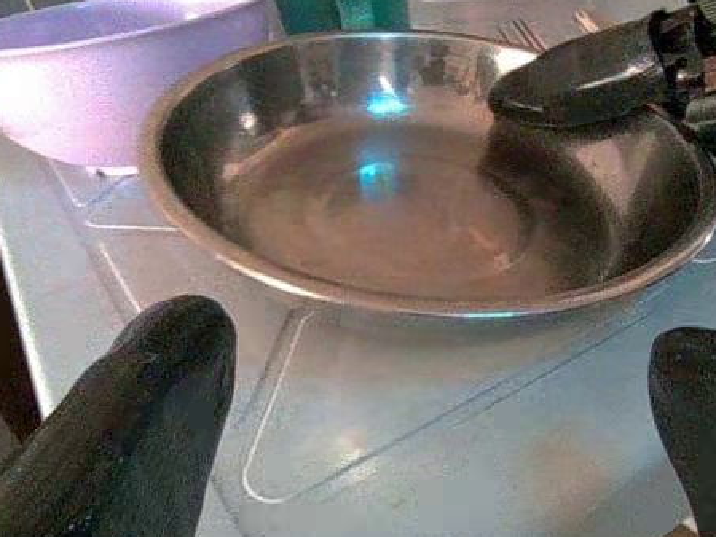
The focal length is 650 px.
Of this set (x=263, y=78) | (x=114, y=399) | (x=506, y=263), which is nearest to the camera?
(x=114, y=399)

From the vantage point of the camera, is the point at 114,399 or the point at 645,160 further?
the point at 645,160

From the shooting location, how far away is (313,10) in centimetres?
32.4

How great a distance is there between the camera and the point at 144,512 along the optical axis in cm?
6.8

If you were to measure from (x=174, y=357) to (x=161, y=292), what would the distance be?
0.134 metres

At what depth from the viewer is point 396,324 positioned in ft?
0.476

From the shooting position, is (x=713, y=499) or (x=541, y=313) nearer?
(x=713, y=499)

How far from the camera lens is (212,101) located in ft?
0.733

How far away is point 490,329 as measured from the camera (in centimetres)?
15.4

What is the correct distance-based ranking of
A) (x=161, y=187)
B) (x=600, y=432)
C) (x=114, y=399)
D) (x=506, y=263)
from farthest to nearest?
(x=506, y=263) → (x=161, y=187) → (x=600, y=432) → (x=114, y=399)

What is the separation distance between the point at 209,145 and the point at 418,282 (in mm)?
85

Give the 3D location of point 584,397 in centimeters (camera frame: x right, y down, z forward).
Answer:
(5.1, 3.0, 14.3)

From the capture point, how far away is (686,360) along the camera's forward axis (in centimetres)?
8.8

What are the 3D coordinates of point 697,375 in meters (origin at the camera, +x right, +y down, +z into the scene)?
(0.046, 0.015, 0.085)

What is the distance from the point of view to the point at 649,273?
0.458 ft

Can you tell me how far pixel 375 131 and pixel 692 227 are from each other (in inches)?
5.24

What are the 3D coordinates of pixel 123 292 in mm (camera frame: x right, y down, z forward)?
(-75, 8, 210)

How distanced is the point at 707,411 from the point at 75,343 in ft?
0.551

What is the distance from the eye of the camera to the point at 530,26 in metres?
0.429

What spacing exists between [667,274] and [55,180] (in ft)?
0.870

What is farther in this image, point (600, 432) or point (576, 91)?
point (576, 91)

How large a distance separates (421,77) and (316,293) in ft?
0.491

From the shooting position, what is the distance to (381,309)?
5.33 inches
